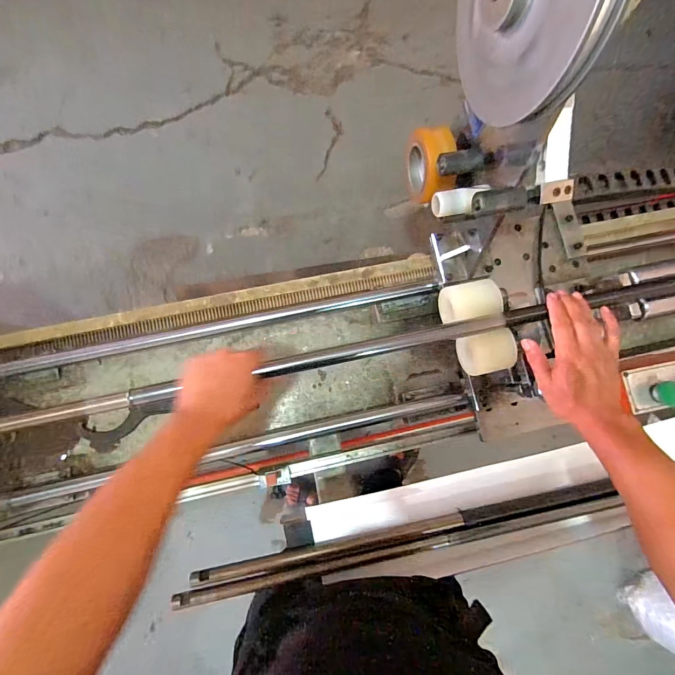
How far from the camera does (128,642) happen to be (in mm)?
1278

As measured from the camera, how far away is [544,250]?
2.375 feet

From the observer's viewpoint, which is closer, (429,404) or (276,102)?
(429,404)

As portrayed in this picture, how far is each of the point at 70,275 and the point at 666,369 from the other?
1876mm

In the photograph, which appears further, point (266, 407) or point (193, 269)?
point (193, 269)

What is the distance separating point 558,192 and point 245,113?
161.9 cm

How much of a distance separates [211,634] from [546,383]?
1.630 meters

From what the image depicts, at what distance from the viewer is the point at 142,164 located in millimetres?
1517

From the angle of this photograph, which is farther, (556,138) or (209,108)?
(209,108)

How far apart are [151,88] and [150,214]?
29.96 inches

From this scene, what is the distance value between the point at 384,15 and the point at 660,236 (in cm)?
197.6

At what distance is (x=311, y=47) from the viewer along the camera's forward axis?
1.742 m

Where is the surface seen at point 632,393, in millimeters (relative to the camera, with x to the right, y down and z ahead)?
(491, 93, 601)

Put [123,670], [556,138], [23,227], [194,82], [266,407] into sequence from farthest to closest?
[194,82]
[23,227]
[123,670]
[266,407]
[556,138]

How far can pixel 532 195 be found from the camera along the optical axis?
47.2cm

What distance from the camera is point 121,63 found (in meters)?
1.730

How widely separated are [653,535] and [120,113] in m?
2.336

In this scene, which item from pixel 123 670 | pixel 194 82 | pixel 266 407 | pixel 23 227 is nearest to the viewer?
pixel 266 407

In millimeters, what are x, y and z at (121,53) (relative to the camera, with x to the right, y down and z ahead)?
(-1036, -1360, 1725)

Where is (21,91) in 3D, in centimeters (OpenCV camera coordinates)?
(-143.6, -111.5, 163.8)

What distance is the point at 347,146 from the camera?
1.706m

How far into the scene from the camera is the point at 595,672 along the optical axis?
52.18 inches

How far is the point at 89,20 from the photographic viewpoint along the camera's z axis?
1693 mm
